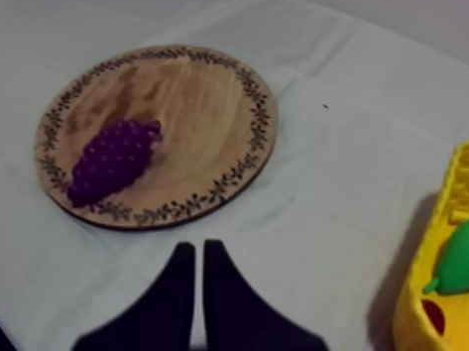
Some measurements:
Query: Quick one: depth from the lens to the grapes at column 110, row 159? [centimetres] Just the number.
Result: 38.3
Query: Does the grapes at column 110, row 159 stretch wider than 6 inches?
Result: nope
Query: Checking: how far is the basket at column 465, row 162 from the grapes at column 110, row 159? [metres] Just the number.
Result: 0.352
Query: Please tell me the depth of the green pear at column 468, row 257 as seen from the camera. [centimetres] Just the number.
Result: 29.2
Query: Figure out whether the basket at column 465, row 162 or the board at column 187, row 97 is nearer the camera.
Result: basket
